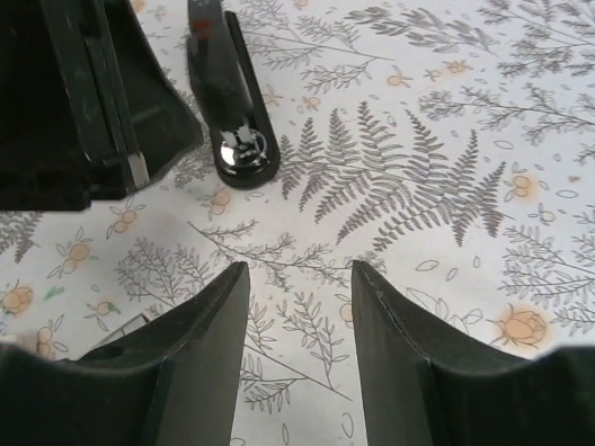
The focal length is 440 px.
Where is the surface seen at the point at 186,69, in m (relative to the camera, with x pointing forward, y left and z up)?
(0.328, 0.083, 0.115)

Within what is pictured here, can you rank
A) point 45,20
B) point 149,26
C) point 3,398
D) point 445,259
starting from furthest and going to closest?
point 149,26 > point 445,259 > point 45,20 > point 3,398

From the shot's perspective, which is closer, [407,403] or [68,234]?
[407,403]

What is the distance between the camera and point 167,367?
6.4cm

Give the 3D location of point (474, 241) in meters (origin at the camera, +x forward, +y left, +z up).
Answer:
(0.241, -0.097, -0.010)

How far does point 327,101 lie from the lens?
11.67 inches

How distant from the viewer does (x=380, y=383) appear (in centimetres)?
9.3

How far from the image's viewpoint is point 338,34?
321mm

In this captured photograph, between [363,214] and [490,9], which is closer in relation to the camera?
[363,214]

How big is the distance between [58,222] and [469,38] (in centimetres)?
30.3

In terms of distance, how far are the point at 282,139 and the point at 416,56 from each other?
0.11 meters

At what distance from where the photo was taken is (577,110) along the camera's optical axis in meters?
0.27

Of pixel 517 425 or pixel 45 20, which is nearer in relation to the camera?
pixel 517 425

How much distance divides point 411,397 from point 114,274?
23.5cm

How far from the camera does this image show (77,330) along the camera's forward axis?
0.832 ft

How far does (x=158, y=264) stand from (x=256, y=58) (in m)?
0.17

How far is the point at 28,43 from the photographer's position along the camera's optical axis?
0.11m

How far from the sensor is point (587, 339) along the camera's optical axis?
0.21m

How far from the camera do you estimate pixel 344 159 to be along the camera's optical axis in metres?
0.28

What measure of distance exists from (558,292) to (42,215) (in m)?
0.31

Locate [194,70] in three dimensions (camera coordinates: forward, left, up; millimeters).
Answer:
(235, 55, 82)

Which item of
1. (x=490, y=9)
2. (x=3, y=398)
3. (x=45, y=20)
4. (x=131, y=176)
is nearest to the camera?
(x=3, y=398)

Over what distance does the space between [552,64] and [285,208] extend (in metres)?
0.20
